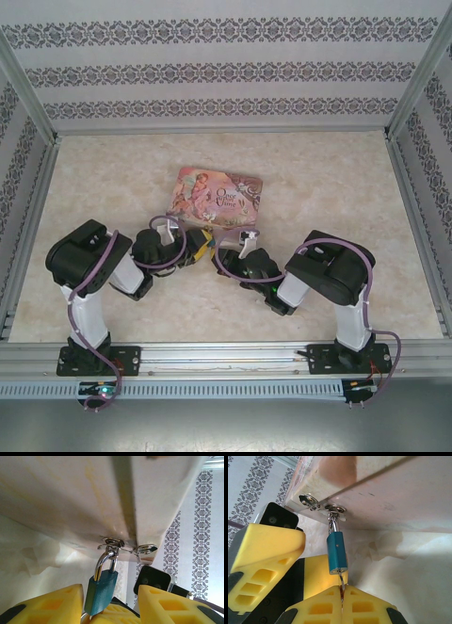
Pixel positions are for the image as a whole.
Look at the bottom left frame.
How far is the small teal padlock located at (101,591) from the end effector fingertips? 0.8 centimeters
